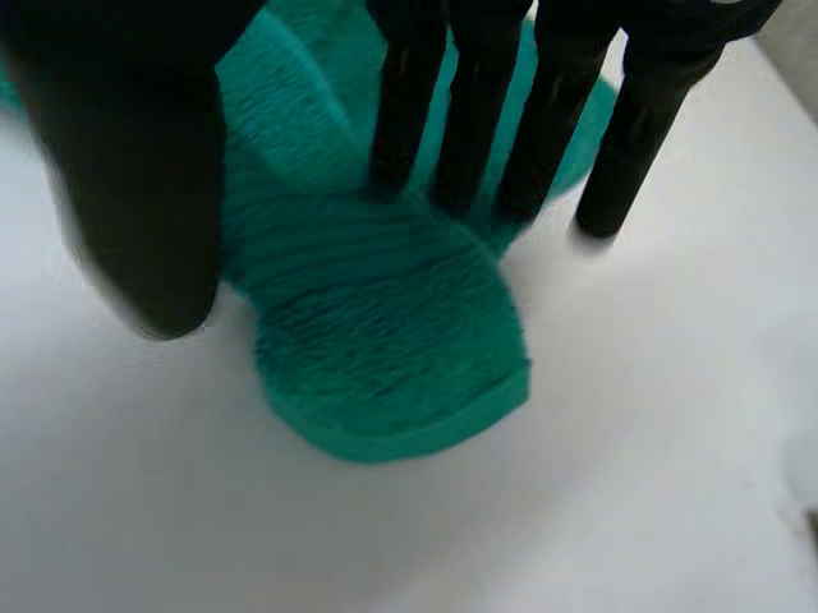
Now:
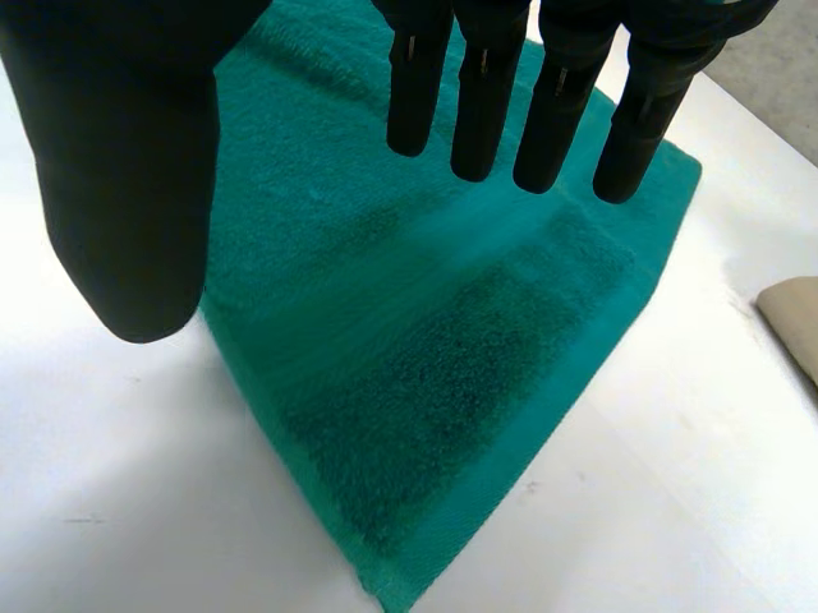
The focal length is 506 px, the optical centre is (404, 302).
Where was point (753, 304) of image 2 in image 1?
[811, 515]
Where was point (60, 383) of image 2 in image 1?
out of view
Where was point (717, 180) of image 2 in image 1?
[806, 307]
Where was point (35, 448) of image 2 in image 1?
out of view
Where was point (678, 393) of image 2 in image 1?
out of view
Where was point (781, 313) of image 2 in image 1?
out of view
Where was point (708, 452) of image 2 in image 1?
out of view
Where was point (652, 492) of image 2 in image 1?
out of view
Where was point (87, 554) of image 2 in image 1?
out of view
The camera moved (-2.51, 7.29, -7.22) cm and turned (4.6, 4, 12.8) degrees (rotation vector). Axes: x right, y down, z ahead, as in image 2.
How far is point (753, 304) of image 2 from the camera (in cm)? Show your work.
In image 1: (811, 515)
Lens distortion: small
Corrected for the turn = (811, 515) rotated by (-4.6, -4, -12.8) degrees = (806, 460)
Disparity in y = 460 - 304 = 156 px
Pixels from centre = 460 - 302 = 158 px
Depth = (focal length * move down - pixels from centre * move ahead) / disparity = (506 * 7.29 - 158 * (-7.22)) / 156 = (3688.74 - (-1140.76)) / 156 = 4829.5 / 156 = 31.0 cm
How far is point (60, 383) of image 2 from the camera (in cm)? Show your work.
In image 1: out of view, so can't triangulate
Depth ~ 15.3 cm
